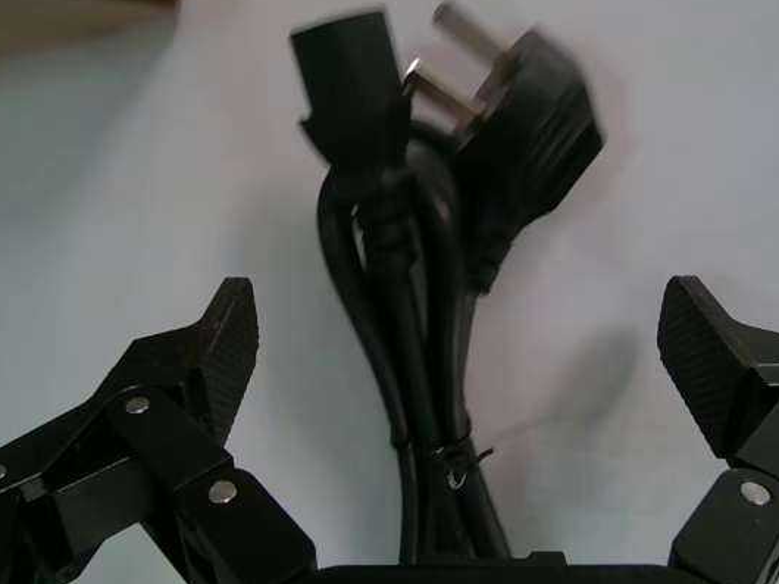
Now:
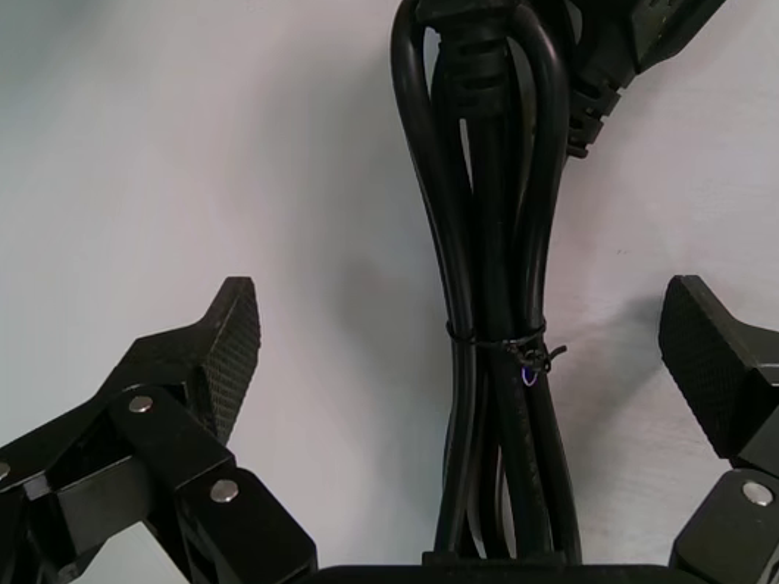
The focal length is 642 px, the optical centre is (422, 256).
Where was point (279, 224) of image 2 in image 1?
[312, 312]
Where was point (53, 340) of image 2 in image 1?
hidden
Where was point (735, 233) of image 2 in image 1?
hidden
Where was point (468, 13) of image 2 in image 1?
moved
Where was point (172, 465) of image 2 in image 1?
on the gripper
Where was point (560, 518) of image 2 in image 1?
hidden
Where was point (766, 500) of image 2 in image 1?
on the gripper
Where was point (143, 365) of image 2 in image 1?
on the gripper
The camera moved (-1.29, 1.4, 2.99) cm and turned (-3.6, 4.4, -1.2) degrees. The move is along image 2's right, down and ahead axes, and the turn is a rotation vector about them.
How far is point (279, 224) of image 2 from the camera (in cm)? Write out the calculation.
Match in image 1: (312, 312)
Lens distortion: small
With the camera's turn undone = (312, 312) rotated by (3.6, -4.4, 1.2) degrees = (260, 269)
Parallax in y = 269 − 224 = 45 px
Pixels from centre = 269 − 256 = 13 px
Depth = (focal length × move down − pixels from centre × move ahead) ÷ parallax = (642 × 1.4 − 13 × 2.99) ÷ 45 = (898.8 − 38.87) ÷ 45 = 859.93 ÷ 45 = 19.1 cm
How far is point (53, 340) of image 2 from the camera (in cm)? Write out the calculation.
Match in image 1: hidden, so can't triangulate
Estimated depth ≈ 22.7 cm
